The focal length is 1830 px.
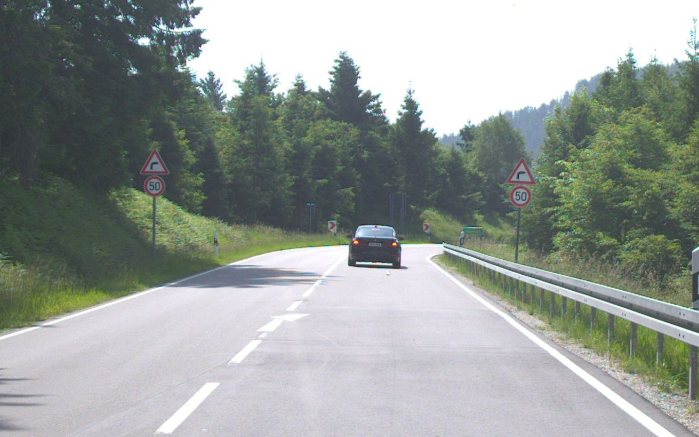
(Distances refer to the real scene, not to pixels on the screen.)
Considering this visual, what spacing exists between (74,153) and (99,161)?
35.4 feet

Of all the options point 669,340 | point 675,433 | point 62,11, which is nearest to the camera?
point 675,433

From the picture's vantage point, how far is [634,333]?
876 inches

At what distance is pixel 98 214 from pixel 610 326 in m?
34.3

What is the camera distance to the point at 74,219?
49345 mm

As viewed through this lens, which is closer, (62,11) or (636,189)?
(62,11)

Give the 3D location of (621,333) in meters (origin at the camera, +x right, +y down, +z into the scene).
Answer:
(3.47, 1.46, 23.17)

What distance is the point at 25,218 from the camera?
46558 mm

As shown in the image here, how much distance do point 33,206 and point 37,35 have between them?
25.2 ft

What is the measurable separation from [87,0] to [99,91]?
40.4 feet

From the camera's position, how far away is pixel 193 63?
68421mm

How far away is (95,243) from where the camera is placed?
48.9 metres

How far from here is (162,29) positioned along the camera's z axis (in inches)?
2582

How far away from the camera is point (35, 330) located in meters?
25.9

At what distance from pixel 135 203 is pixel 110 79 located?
15.0ft

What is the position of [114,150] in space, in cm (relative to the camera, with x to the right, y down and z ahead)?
(-814, -233, 6373)

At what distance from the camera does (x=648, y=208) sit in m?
58.2

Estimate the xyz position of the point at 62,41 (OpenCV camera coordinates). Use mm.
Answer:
(-8451, -5165, 54182)

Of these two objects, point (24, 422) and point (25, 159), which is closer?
point (24, 422)

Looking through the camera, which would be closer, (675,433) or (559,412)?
(675,433)

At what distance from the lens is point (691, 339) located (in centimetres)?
1683

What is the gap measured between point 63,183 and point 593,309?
2940cm

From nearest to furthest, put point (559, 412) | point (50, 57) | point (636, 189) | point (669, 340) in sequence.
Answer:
point (559, 412) → point (669, 340) → point (50, 57) → point (636, 189)
